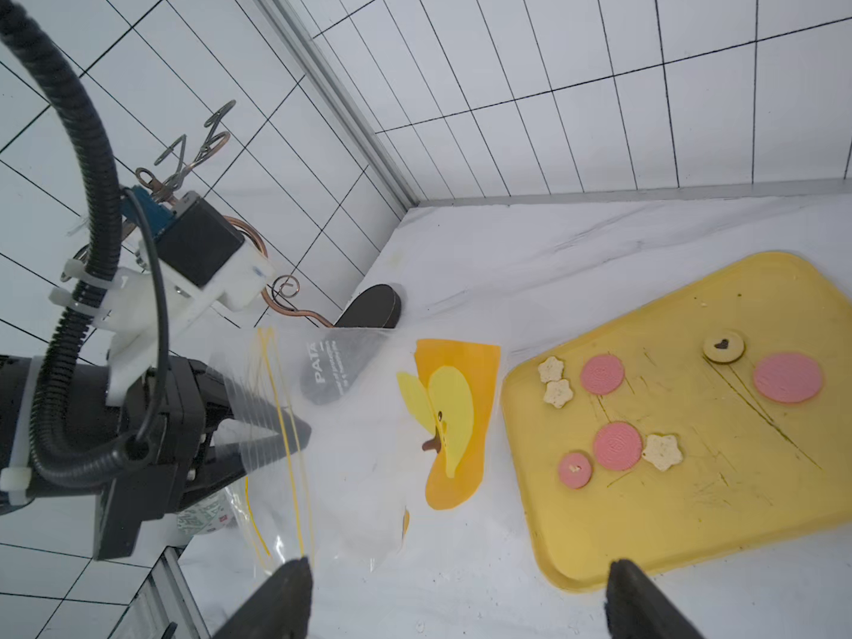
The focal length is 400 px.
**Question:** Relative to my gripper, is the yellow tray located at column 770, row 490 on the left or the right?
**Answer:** Right

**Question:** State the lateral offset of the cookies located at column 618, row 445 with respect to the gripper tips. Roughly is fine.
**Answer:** 6 in right

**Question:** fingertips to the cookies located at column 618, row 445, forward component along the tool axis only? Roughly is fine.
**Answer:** 9 in

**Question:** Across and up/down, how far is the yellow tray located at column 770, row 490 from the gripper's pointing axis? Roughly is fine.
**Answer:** 9 in right, 5 in down

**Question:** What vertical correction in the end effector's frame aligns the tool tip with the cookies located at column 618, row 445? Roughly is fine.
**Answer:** 6 in down

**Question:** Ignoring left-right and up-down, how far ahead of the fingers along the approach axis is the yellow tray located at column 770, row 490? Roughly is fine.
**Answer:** 6 in

